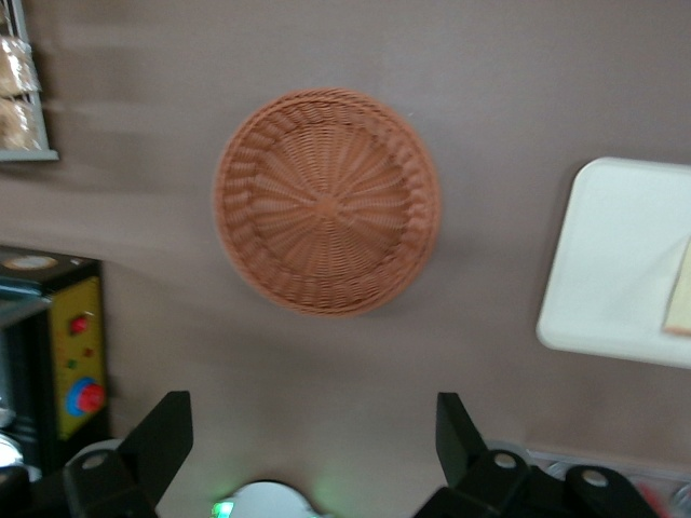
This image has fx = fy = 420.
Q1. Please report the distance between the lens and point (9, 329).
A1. About 548 mm

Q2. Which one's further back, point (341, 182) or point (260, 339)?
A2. Point (260, 339)

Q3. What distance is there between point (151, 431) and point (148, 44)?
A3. About 599 mm

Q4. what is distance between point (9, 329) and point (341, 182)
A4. About 480 mm

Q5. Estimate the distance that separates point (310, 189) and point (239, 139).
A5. About 113 mm

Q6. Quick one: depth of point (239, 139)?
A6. About 526 mm

